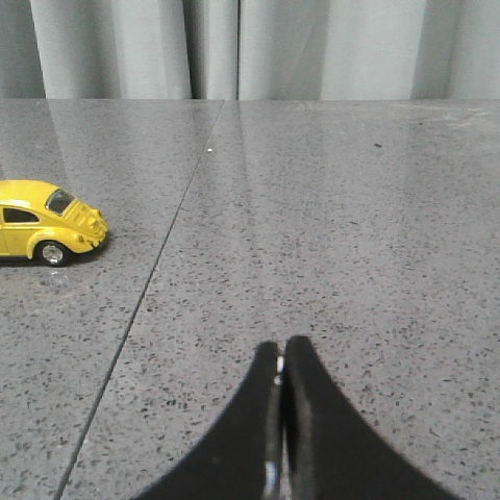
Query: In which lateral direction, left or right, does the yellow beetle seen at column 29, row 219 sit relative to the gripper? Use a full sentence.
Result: The side of the gripper that the yellow beetle seen at column 29, row 219 is on is the left.
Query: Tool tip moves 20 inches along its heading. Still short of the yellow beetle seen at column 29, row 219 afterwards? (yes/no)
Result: no
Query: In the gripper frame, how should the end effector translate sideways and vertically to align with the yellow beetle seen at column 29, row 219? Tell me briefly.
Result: The gripper should go 5.7 inches left and 0.9 inches down.
